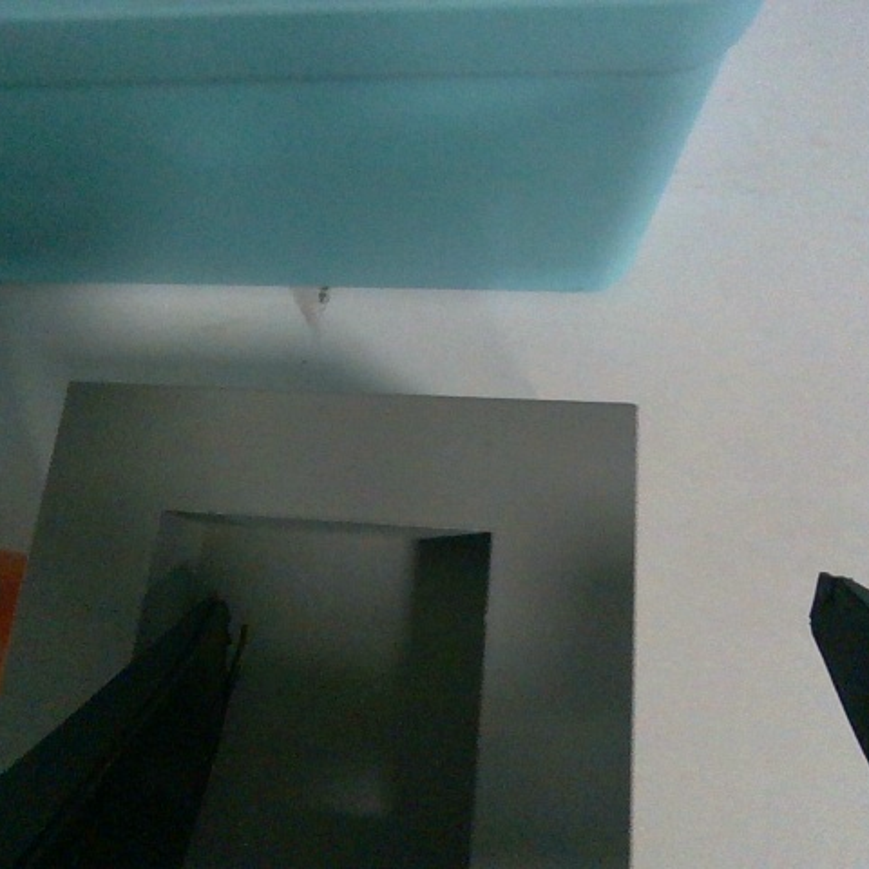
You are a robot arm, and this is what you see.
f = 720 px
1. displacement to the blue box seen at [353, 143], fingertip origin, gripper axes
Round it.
2 centimeters left, 5 centimeters up and 7 centimeters forward to get there.
